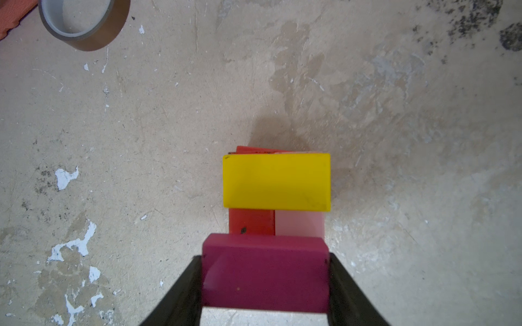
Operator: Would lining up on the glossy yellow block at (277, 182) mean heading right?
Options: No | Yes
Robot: Yes
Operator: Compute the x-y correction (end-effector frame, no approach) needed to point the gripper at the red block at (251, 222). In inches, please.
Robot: Left by 0.2 in / up by 0.2 in
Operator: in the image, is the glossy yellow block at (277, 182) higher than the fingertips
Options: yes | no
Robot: yes
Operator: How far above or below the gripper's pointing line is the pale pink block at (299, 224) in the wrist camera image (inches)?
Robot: Up by 0.3 in
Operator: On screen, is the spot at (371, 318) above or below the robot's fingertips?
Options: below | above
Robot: below
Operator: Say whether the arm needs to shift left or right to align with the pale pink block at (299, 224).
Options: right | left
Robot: right
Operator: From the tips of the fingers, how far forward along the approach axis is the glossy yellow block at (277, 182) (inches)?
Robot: 0.8 in
